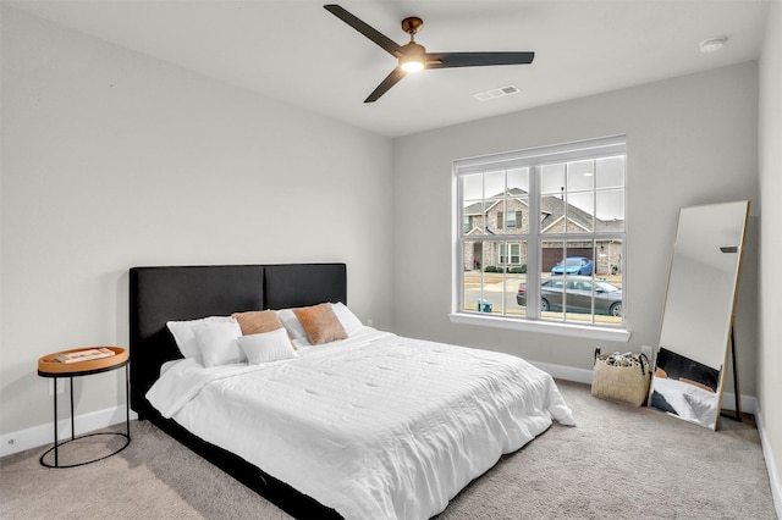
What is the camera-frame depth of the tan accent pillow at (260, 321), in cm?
328.7
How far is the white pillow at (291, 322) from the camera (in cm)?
367.0
